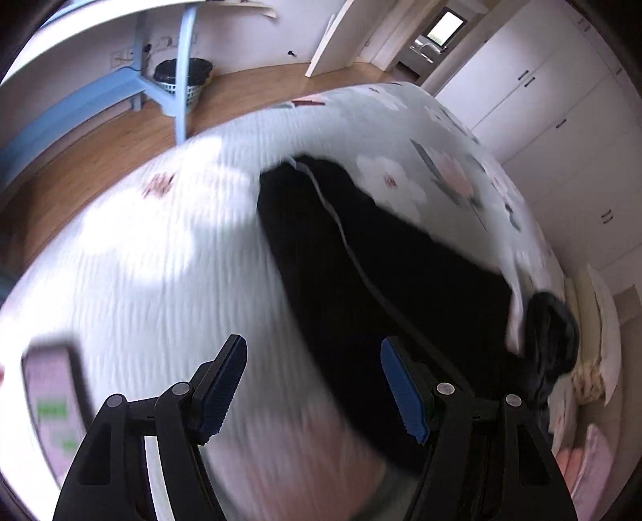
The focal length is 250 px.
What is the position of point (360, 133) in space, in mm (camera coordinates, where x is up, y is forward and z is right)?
(240, 376, 76)

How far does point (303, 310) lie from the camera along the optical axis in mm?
220

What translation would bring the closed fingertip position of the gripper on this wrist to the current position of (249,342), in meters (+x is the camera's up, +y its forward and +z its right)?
(-0.025, 0.066, -0.056)

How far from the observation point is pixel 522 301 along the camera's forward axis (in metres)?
0.45

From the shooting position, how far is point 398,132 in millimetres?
442

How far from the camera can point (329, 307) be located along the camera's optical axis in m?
0.22

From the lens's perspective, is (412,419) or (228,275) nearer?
(412,419)

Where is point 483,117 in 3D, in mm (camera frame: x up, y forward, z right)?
(1125, 1224, 1209)

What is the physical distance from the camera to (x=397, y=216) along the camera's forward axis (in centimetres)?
31.0

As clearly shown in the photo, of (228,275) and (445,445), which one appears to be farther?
(228,275)

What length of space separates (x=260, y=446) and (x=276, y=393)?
5.1 cm

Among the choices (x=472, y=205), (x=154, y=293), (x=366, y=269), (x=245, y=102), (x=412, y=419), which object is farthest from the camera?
(x=245, y=102)

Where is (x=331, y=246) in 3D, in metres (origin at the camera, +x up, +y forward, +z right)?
(0.026, 0.247, 0.014)

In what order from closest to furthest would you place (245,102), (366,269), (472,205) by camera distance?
(366,269) → (472,205) → (245,102)

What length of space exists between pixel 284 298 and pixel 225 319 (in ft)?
0.19

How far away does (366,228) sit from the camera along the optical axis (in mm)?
270

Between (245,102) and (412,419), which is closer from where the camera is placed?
(412,419)

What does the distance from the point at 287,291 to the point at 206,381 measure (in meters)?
0.15

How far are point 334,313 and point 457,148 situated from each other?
0.69 meters

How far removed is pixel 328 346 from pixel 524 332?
1.675ft

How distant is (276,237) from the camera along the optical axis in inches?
9.36

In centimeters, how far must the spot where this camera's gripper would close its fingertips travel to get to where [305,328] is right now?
8.5

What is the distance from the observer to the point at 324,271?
236 mm

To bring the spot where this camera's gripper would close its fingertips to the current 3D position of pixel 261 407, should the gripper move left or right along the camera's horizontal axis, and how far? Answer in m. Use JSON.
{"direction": "left", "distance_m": 0.046}

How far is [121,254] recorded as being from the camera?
0.17 metres

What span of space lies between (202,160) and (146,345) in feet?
0.66

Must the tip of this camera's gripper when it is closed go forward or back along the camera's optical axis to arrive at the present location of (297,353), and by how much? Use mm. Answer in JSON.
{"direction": "forward", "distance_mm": 79}
